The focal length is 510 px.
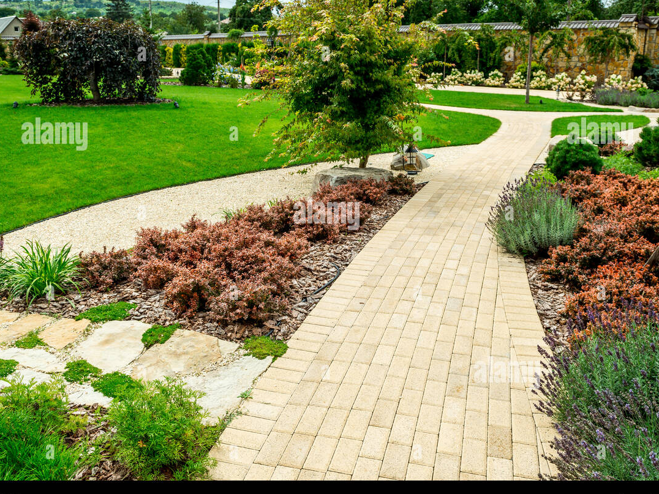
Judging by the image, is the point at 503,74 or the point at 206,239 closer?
the point at 206,239

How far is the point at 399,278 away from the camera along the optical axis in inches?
223

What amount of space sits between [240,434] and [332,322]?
168 centimetres

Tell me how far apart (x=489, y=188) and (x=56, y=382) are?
7.96 meters

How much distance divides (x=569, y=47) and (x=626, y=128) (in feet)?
49.0

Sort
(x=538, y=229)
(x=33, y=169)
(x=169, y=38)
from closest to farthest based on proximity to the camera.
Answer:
1. (x=538, y=229)
2. (x=33, y=169)
3. (x=169, y=38)

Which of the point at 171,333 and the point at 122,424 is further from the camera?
the point at 171,333

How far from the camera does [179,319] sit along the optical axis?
15.7ft

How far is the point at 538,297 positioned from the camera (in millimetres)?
5241

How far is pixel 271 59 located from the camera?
10247mm

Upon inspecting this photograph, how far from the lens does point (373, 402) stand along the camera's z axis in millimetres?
3571

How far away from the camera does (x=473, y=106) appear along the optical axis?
68.5 ft

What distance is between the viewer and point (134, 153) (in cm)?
1149

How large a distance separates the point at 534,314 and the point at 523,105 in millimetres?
18071

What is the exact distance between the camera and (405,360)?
408 cm

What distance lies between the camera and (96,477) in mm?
2901

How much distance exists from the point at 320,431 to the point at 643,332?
87.5 inches

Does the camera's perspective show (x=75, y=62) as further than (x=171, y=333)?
Yes

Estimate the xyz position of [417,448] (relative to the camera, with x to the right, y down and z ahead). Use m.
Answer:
(0.54, 1.22, 3.12)

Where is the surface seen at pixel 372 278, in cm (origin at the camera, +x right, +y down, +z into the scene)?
(47, 35, 569)

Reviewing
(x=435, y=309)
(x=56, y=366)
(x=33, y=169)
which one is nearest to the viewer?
(x=56, y=366)

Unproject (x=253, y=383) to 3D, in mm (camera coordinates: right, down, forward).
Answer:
(-564, 1017, 3827)
